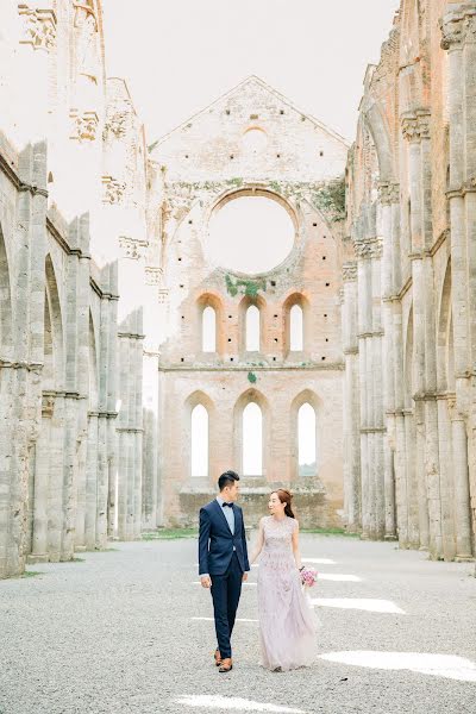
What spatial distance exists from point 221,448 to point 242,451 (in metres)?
0.84

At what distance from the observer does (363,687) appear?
219 inches

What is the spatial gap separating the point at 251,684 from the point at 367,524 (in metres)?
20.5

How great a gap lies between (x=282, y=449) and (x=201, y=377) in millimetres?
3612

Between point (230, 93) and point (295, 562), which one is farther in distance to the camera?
point (230, 93)

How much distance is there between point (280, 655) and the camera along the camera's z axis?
613 cm

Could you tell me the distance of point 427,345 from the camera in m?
18.7

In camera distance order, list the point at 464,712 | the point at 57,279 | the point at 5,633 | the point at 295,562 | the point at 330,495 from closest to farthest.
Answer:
the point at 464,712
the point at 295,562
the point at 5,633
the point at 57,279
the point at 330,495

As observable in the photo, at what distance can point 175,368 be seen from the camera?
3291 centimetres

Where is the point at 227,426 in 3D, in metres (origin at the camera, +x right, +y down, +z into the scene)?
(-0.34, 2.33, 32.75)

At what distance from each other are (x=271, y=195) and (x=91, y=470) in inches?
627

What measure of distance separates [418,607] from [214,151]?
1045 inches

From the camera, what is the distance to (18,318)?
1390 cm

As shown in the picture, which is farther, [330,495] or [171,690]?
[330,495]

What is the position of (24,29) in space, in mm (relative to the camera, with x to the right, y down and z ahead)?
(-3156, -4843, 14477)

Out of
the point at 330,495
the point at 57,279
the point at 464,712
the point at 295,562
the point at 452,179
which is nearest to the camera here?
the point at 464,712

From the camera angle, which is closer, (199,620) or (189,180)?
(199,620)

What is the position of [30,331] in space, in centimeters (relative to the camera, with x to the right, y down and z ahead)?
(-300, -37, 1415)

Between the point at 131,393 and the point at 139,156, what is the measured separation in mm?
7108

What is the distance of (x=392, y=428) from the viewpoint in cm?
2227

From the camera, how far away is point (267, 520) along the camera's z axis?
21.8 feet

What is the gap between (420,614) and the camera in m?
9.09

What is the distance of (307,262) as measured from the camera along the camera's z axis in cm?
3334
